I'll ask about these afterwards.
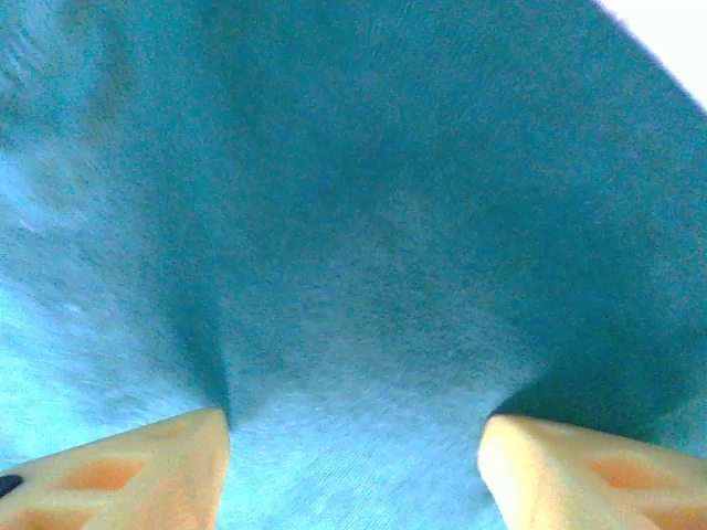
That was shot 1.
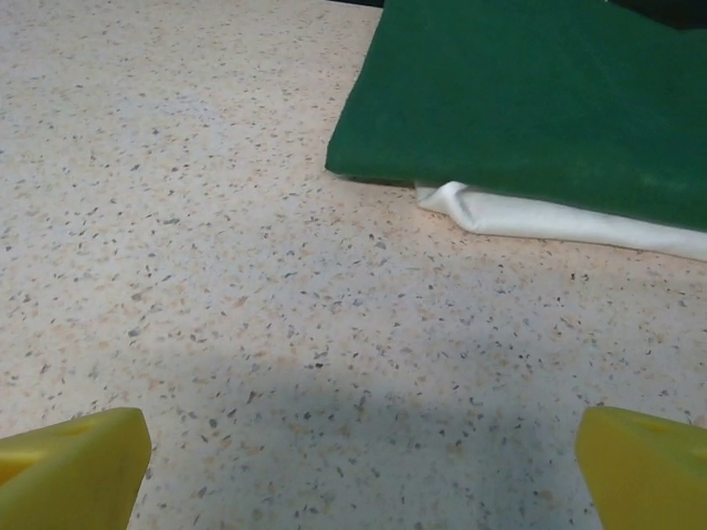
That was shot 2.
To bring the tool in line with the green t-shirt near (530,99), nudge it right.
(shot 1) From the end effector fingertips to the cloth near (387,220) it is 5 centimeters.
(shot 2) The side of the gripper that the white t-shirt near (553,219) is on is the right.
